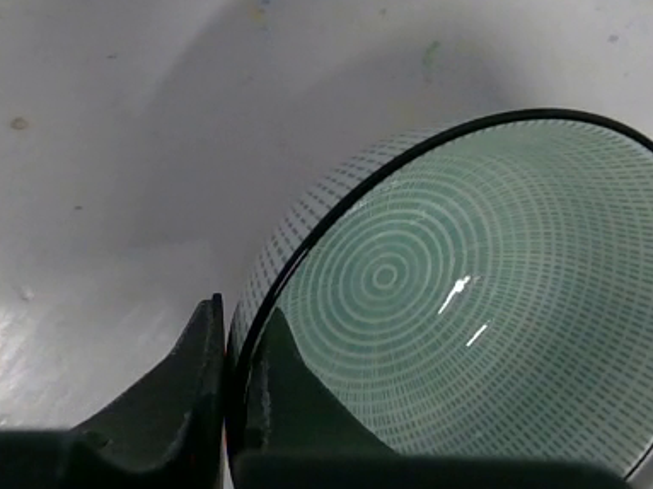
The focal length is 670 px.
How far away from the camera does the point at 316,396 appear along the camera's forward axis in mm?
93

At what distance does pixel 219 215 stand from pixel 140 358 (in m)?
0.042

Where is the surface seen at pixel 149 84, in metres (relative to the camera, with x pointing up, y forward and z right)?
(0.035, 0.145, -0.039)

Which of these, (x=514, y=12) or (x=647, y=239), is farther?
(x=514, y=12)

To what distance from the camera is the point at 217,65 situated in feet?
0.493

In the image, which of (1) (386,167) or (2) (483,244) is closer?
(1) (386,167)

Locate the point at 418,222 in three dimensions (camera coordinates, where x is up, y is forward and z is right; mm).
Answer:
(5, 166, 22)

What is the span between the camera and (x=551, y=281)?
0.175 metres

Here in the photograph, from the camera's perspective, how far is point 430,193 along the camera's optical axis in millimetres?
160

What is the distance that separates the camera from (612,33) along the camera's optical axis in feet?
0.653

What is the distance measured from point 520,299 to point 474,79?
6.0cm

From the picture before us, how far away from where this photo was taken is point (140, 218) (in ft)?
0.508

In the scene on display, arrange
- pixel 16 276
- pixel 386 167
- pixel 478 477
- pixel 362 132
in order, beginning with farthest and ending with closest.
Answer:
pixel 362 132 → pixel 16 276 → pixel 386 167 → pixel 478 477

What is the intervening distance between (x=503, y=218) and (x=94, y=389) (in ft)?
0.365

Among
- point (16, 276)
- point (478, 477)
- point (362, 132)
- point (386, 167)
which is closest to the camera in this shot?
point (478, 477)

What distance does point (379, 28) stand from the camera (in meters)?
0.165

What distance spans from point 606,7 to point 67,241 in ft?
0.526

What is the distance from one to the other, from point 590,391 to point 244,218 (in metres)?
0.096

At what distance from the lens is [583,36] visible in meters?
0.195

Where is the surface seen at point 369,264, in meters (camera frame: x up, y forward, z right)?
(-0.005, 0.168, 0.010)

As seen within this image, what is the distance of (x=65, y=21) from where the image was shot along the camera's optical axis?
13.3 centimetres

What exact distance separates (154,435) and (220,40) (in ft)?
0.326
